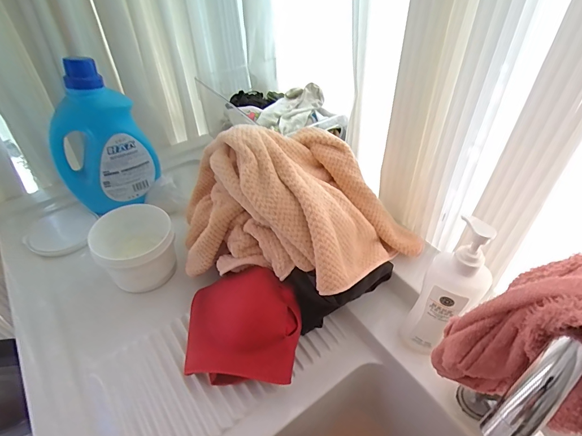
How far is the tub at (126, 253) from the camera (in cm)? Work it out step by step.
Endpoints: (132, 204), (132, 293)
Actual size ≈ 14.6 cm
Size in the image = 293 − 204 = 89 px
Focal length ≈ 340 px
Distance from the camera = focal length × actual size ÷ size in the image = 340 × 14.6 ÷ 89 = 55.8 cm
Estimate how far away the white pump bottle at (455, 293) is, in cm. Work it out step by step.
Endpoints: (493, 227), (412, 349)
Actual size ≈ 18.3 cm
Size in the image = √((493 − 412)² + (349 − 227)²) = 146 px
Distance from the camera = focal length × actual size ÷ size in the image = 340 × 18.3 ÷ 146 = 42.6 cm
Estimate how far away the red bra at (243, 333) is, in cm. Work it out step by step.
Endpoints: (250, 267), (250, 380)
Actual size ≈ 16.0 cm
Size in the image = 380 − 267 = 113 px
Distance from the camera = focal length × actual size ÷ size in the image = 340 × 16.0 ÷ 113 = 48.1 cm
